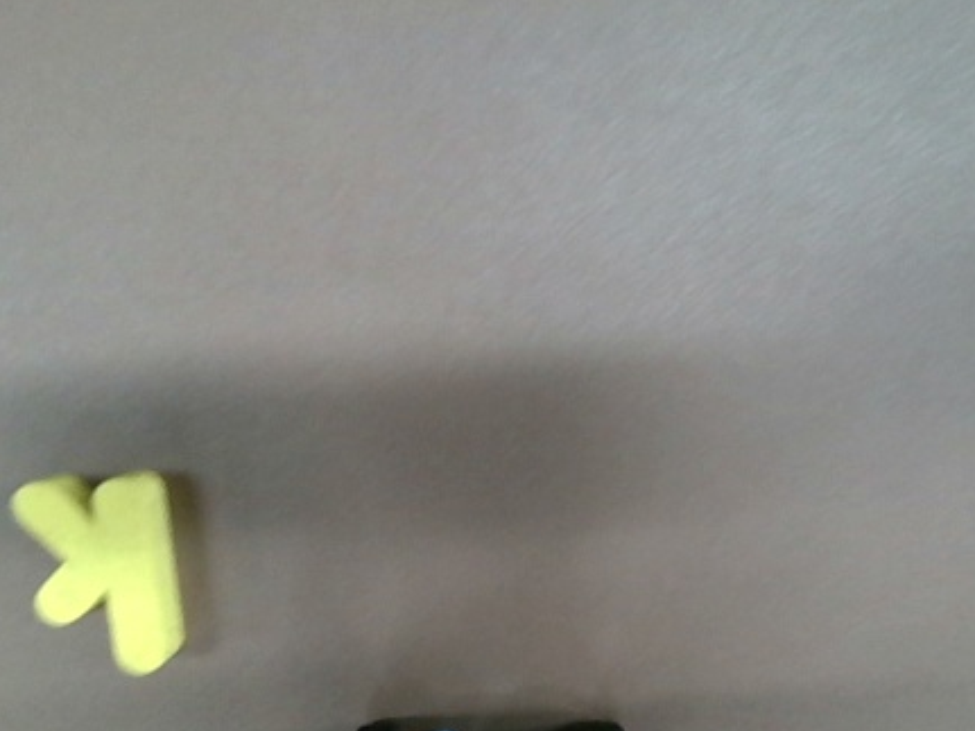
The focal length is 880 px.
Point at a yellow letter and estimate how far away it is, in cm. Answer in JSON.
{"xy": [111, 535], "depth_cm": 14.2}
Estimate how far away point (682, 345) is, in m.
0.142
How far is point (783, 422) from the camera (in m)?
0.144
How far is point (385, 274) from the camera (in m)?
0.141
